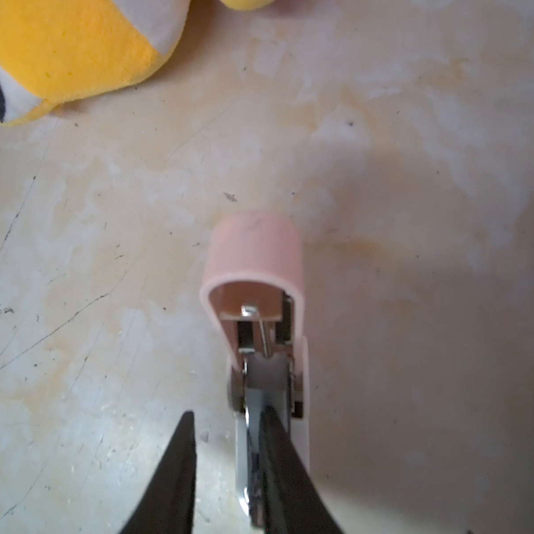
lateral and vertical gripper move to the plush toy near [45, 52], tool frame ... Left by 62 mm, then up by 102 mm.
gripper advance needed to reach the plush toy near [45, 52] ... 64 mm.
